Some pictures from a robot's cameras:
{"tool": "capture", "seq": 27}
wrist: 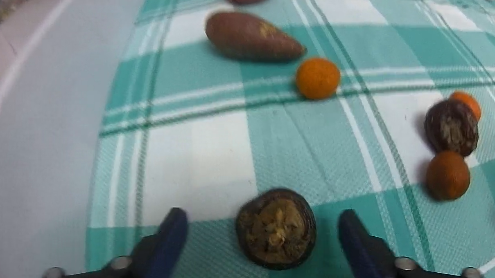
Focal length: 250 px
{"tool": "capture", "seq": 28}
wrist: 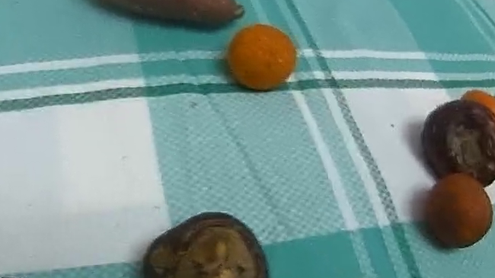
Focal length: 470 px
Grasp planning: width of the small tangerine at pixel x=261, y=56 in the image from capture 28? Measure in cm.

To fit around the small tangerine at pixel x=261, y=56 in the image from capture 28, the fingers should spread 3.3 centimetres.

